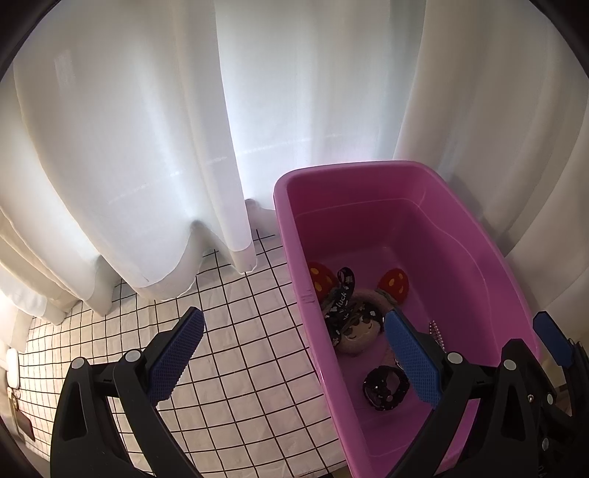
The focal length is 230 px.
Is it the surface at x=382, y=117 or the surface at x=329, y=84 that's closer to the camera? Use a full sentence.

Of the surface at x=382, y=117 and the surface at x=329, y=84, the camera is closer to the surface at x=329, y=84.

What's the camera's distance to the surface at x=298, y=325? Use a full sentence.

The depth at the surface at x=298, y=325 is 34.3 centimeters.

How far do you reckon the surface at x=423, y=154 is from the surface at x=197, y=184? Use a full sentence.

The surface at x=197, y=184 lies at a distance from the surface at x=423, y=154 of about 33.7 centimeters.

